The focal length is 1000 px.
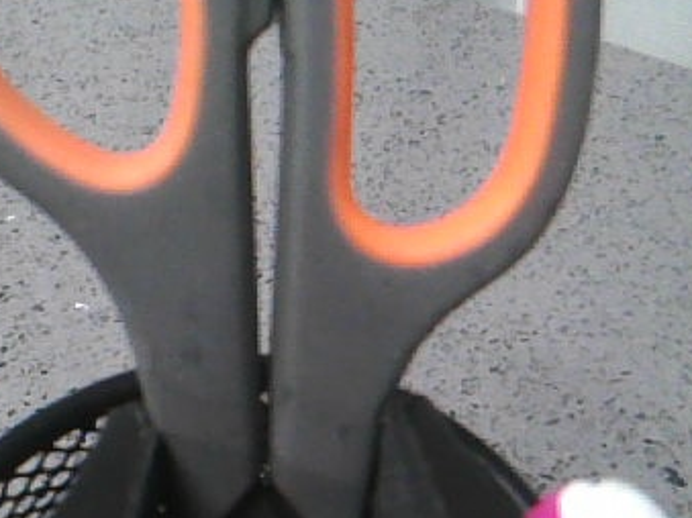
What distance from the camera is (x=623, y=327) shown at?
28.2 centimetres

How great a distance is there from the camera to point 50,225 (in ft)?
0.992

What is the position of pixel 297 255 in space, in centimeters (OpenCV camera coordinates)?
(-0.5, 0.0, 9.5)

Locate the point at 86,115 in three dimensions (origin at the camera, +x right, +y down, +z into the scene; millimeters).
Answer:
(-91, -50, 342)

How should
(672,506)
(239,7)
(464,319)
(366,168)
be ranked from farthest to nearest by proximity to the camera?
(366,168) > (464,319) > (672,506) > (239,7)

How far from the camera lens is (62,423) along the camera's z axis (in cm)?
14.5

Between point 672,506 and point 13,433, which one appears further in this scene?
point 672,506

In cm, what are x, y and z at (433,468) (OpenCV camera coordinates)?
(0.8, 2.0, 9.6)

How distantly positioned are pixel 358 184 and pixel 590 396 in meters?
0.101

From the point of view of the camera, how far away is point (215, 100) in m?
0.086

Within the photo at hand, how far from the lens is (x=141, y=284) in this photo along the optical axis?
94 mm

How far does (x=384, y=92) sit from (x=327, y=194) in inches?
10.68

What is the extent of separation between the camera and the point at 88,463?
3.83 inches

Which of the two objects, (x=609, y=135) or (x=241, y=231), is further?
(x=609, y=135)

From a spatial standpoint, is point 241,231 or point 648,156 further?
point 648,156

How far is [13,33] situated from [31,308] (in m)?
0.148

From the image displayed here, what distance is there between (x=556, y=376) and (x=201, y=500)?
173 mm

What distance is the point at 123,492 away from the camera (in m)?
0.091

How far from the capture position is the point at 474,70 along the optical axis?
14.52 inches

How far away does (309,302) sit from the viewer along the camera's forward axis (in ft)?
0.319

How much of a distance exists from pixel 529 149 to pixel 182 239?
0.033 m

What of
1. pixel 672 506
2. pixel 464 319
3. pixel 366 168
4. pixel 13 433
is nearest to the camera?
pixel 13 433

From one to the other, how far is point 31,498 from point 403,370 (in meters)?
0.068
